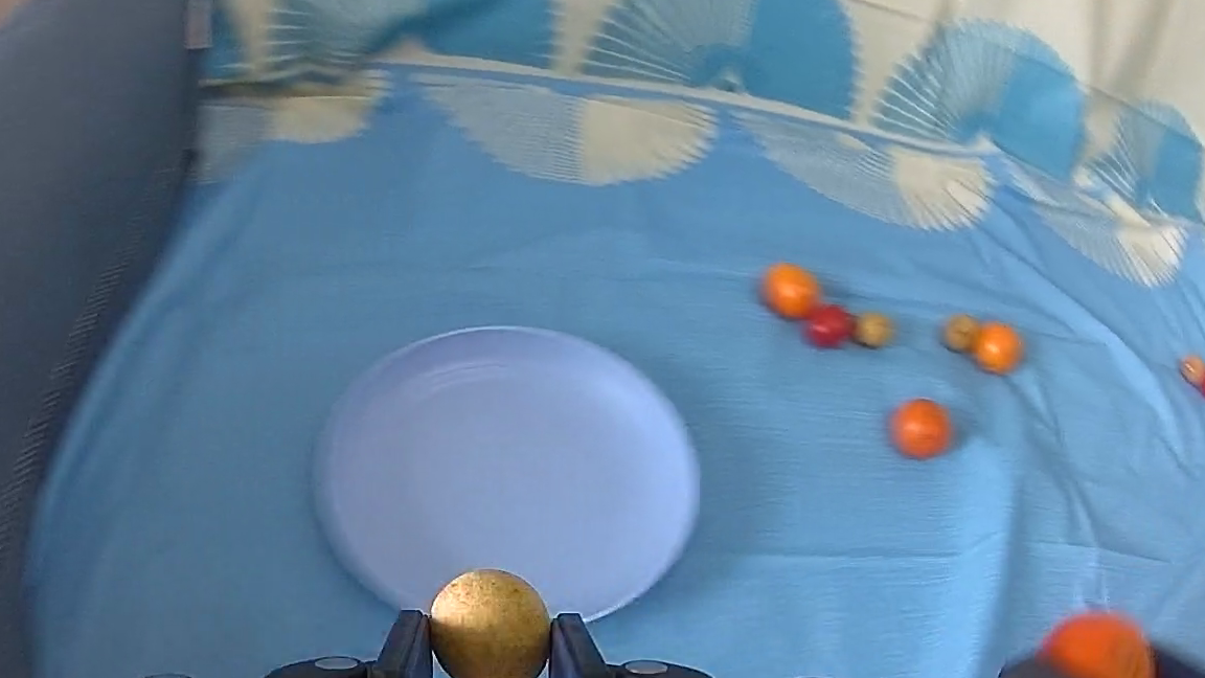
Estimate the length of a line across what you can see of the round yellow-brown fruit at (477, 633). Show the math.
Actual size ≈ 2.1 cm
Edges: (430, 633), (548, 633)
Apparent size = 548 − 430 = 118 px
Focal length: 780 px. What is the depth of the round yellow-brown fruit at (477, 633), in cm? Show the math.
Depth = focal length × actual size ÷ apparent size = 780 × 2.1 ÷ 118 = 13.9 cm
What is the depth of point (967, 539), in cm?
40.6
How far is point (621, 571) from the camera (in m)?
0.39
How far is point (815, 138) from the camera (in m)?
0.64
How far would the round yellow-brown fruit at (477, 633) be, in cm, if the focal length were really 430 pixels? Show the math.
Depth = focal length × actual size ÷ apparent size = 430 × 2.1 ÷ 118 = 7.7 cm
